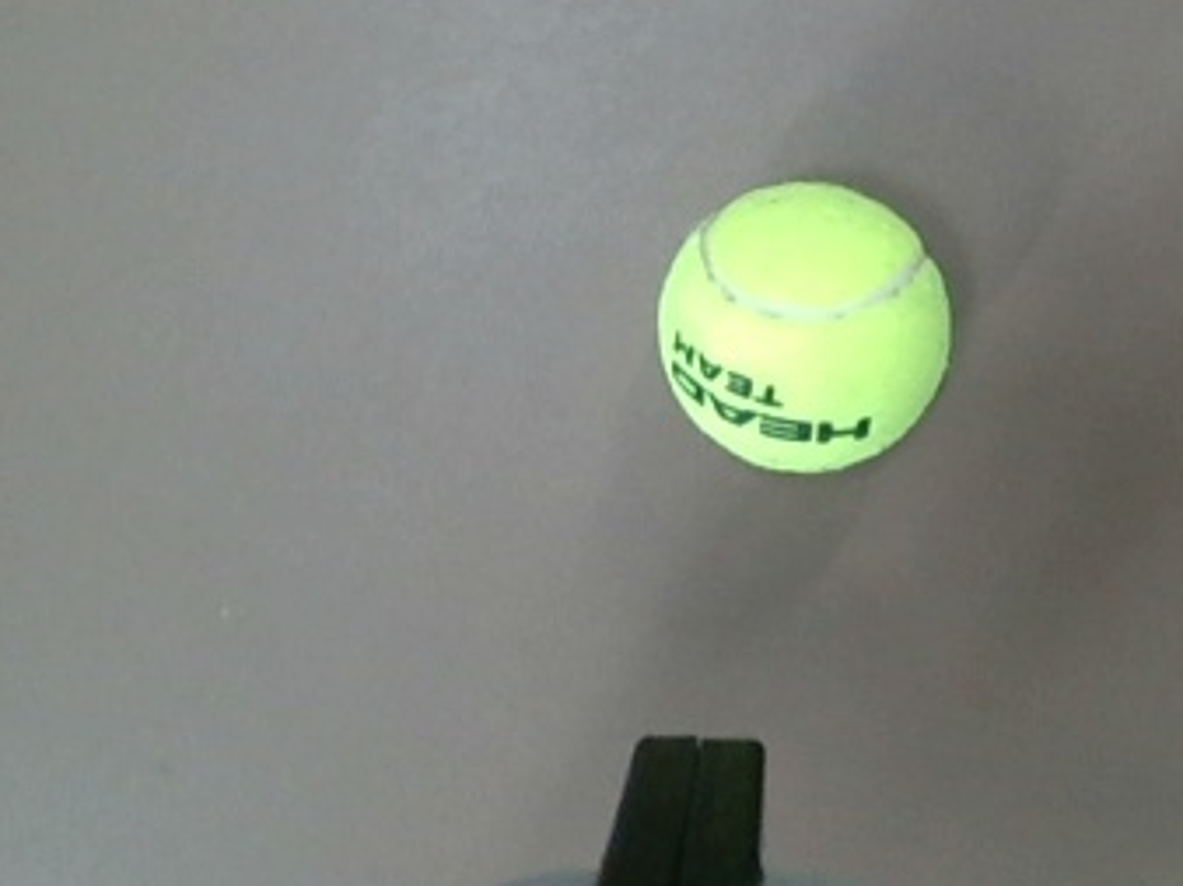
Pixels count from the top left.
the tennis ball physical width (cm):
6.4
